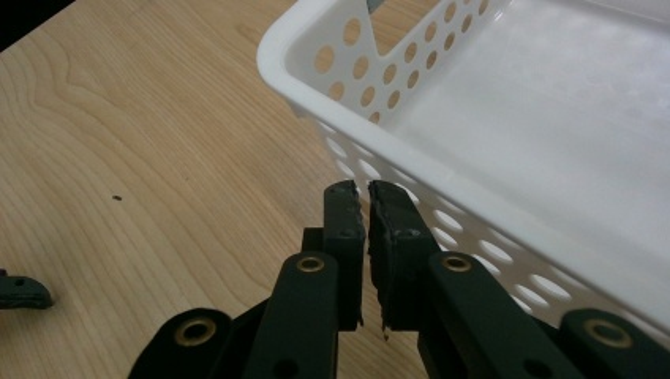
How far away from the viewer does the white basket at pixel column 372, row 135 sit? In cm, please. Tell me briefly.

Looks like 7.0 cm.

The surface at column 89, row 180 nearer to the lens than the surface at column 27, row 289?

No

In terms of depth, which comes first from the camera: the surface at column 552, row 166 or the surface at column 56, row 81? Tell me briefly.

The surface at column 552, row 166 is closest.

Are the camera and the surface at column 150, row 161 separated by more than 10 cm?

Yes

How much distance lies between the surface at column 73, row 119 and the white basket at pixel column 372, row 135, point to point? In cm, please. Tell me briefly.

Around 23.6 cm.

What depth would a depth sensor at the camera report for the surface at column 73, row 119? In cm, please. Tell me briefly.

Roughly 22.2 cm.

Guess how far the surface at column 563, row 16 is from the lens. In cm, please. Tell me briefly.

Roughly 17.4 cm from the viewpoint.

